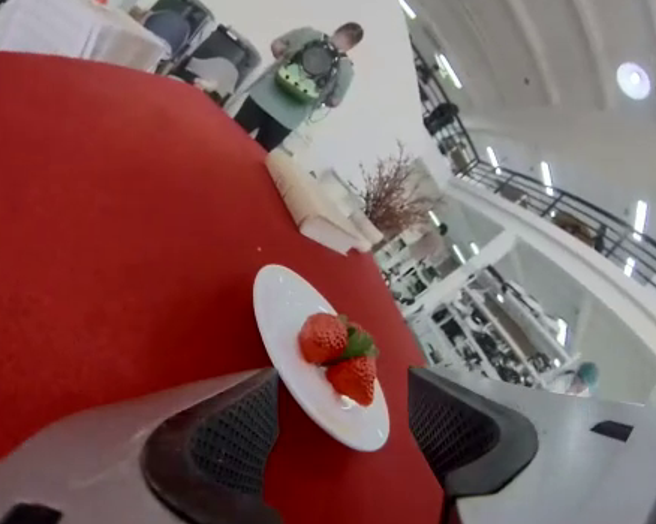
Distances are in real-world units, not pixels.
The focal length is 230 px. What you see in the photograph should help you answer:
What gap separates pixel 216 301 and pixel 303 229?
224mm

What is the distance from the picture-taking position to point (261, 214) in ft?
0.945

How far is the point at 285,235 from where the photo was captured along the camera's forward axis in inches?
11.98

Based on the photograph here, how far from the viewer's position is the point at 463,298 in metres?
3.339

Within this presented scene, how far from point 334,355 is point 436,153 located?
18.586ft

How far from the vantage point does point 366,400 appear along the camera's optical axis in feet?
0.493

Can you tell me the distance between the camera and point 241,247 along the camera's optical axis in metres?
0.209

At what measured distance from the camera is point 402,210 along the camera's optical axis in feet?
1.718

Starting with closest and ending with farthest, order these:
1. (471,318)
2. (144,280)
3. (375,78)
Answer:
(144,280) < (375,78) < (471,318)

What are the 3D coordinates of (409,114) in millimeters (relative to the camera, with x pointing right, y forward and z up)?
(1163, 2826, 2155)

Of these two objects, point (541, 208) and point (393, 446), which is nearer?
point (393, 446)

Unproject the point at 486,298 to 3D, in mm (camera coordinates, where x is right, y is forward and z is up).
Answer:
(2477, 3090, -592)

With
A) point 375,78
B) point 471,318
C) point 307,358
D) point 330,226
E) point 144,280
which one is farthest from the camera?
point 471,318

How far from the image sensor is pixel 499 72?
381.0 centimetres

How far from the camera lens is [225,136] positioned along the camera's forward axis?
37.2cm

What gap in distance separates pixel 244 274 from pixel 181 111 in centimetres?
31.1

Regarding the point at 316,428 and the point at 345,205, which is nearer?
the point at 316,428

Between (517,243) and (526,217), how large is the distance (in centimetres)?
46.7

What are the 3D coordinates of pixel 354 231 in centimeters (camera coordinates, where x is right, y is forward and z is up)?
(5.4, 46.1, 6.3)

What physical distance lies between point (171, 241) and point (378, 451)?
223mm

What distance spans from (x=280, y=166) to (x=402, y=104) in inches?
129.80

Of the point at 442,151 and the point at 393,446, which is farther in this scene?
the point at 442,151

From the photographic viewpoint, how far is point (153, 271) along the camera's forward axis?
119mm
